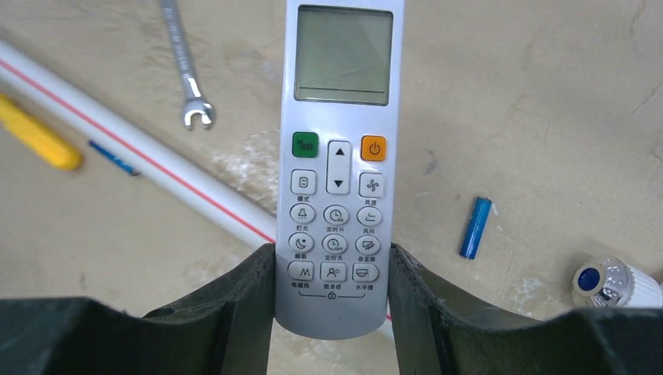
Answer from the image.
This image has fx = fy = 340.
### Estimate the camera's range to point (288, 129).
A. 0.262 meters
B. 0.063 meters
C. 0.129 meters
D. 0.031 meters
C

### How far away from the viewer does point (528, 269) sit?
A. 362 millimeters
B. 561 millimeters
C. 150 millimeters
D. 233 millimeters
D

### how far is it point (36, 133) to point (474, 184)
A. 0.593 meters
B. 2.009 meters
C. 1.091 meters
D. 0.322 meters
D

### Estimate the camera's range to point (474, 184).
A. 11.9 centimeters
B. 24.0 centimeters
B

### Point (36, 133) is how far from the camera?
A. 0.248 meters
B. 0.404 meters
A

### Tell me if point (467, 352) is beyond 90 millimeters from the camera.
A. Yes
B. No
B

